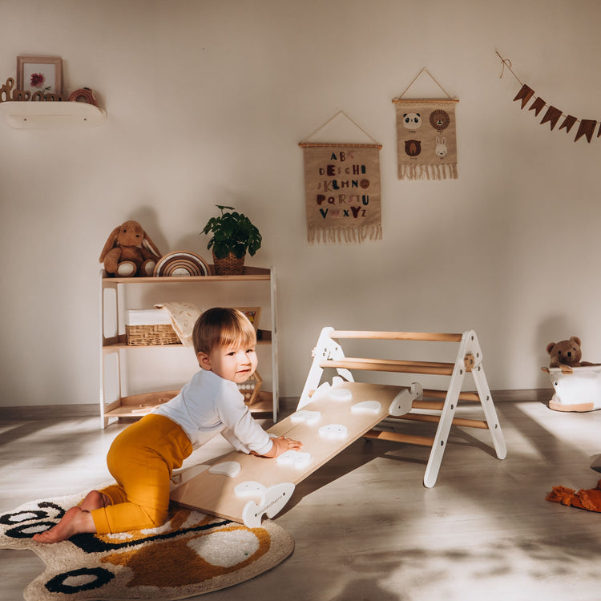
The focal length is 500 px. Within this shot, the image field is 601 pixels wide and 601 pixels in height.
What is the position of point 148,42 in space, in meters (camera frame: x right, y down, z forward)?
(-0.88, -1.50, 2.88)

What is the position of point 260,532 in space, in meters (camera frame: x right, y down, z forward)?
(-0.11, 0.65, 1.39)

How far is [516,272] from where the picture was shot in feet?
9.87

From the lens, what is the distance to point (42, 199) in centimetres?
286

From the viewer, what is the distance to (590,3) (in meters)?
3.02

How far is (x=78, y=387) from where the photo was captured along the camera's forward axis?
2.88m

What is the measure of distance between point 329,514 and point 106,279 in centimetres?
173

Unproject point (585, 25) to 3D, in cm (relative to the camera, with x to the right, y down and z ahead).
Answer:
(173, -167, 302)

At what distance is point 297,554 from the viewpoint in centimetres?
130

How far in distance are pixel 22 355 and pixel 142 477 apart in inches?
72.9

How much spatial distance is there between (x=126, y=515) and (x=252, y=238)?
159 cm

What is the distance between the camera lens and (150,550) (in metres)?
1.30

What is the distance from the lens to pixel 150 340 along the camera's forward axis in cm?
263

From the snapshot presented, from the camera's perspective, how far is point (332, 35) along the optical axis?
2.94 m

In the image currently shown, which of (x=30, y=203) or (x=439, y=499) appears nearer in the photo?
(x=439, y=499)

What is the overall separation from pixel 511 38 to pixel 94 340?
121 inches

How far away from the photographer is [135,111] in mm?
2885

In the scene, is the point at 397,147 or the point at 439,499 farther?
the point at 397,147

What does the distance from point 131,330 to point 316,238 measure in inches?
45.7

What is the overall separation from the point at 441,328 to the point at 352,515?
1702 mm
